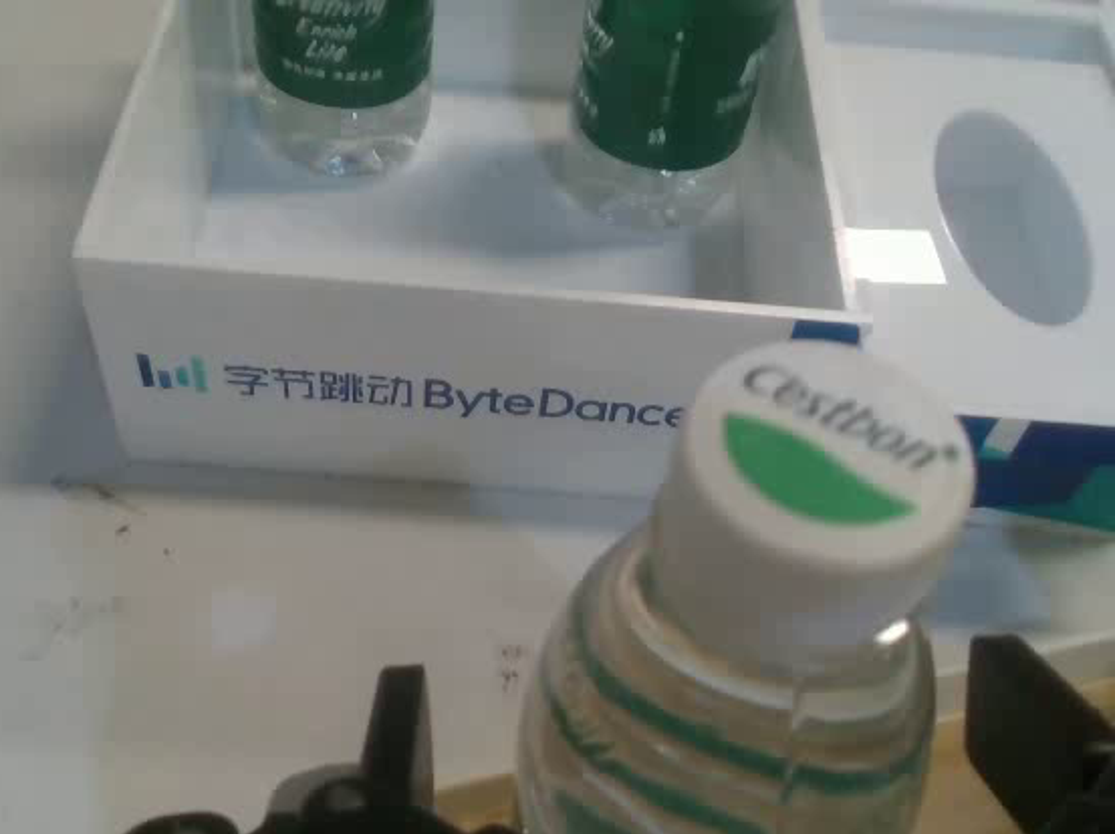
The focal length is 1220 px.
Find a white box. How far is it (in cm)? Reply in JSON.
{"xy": [476, 260], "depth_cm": 41.7}
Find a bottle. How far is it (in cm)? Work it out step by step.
Position in the image: (726, 724)
Edge pixels: (574, 593), (929, 651)
Apparent size = √((929 - 574)² + (651 - 593)²) = 360 px
Actual size ≈ 4.9 cm
Depth = focal length · actual size / apparent size = 1220 · 4.9 / 360 = 16.6 cm
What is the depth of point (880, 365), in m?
0.145
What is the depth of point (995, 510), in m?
0.352
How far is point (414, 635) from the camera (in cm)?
32.8
